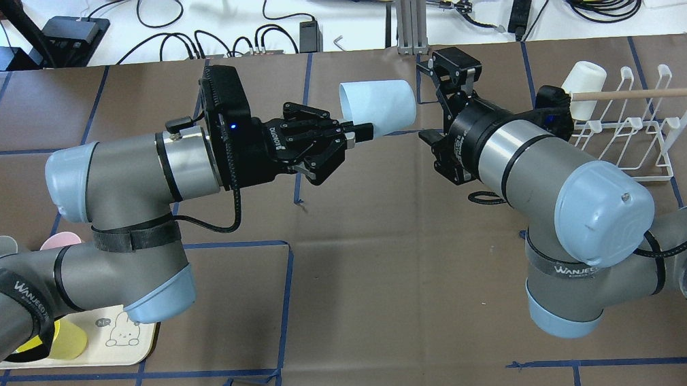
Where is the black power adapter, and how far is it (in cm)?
(310, 36), 120.7 cm
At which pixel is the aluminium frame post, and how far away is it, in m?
(412, 39), 1.034 m
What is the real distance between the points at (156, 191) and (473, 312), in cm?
52.8
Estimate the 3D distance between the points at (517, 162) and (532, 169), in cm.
1.9
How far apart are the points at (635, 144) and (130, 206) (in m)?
0.871
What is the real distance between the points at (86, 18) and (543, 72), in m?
1.219
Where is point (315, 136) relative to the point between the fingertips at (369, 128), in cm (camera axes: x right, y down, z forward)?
-5.8, 1.9, -4.4
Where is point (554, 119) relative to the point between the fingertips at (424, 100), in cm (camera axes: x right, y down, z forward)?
13.3, 5.2, -10.2
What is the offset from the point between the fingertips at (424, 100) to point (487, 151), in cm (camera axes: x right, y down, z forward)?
5.5, 9.4, -15.3
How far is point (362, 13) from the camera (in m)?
1.239
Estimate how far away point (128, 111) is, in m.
1.048
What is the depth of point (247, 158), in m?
0.506
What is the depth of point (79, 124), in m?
1.044
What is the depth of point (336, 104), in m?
1.029
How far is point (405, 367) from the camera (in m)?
0.787
